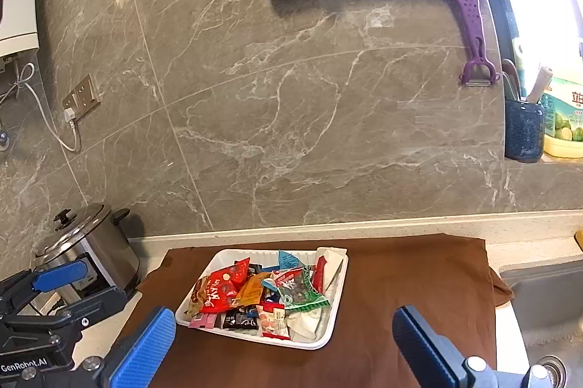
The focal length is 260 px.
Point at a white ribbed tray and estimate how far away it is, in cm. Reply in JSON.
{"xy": [222, 258], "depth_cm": 55.3}
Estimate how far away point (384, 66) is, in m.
0.317
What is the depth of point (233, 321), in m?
0.396
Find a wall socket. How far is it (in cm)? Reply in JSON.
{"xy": [83, 98], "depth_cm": 45.4}
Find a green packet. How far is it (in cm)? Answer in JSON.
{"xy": [299, 297], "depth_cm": 37.0}
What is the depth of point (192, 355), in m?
0.378
